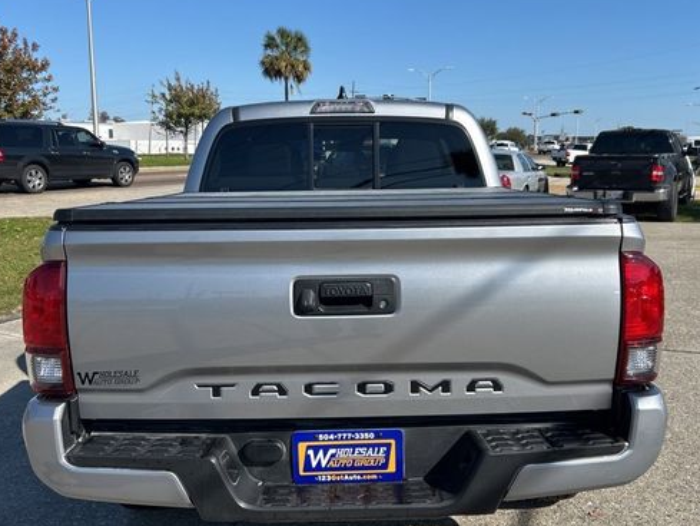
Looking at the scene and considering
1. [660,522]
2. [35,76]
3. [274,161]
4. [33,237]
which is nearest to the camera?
[660,522]

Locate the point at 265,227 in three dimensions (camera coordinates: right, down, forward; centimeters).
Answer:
(-27, -12, 220)

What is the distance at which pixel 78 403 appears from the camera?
232 centimetres

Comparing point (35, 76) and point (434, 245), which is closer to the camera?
point (434, 245)

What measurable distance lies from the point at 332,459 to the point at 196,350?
1.92 feet

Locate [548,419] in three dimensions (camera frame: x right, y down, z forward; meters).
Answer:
(0.70, 0.55, 2.37)

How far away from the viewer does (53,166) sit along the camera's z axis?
67.5ft

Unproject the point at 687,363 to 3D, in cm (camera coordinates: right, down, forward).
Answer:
(262, 78, 525)

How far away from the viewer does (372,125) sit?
4110 mm

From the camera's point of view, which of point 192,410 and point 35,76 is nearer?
point 192,410

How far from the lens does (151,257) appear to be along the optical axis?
220cm

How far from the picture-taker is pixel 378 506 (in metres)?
2.21

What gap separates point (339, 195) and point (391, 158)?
107cm

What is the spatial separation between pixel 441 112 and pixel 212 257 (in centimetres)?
239

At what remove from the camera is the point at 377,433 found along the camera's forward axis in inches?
90.5

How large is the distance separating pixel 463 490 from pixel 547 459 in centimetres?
30

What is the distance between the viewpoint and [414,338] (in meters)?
2.23

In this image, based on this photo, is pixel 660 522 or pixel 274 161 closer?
pixel 660 522

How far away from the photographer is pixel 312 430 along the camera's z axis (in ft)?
7.60

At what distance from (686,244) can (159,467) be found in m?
10.9

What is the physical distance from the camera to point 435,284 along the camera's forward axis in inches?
86.9

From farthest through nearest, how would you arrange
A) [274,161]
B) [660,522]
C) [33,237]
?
[33,237]
[274,161]
[660,522]

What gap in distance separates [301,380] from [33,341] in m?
0.89
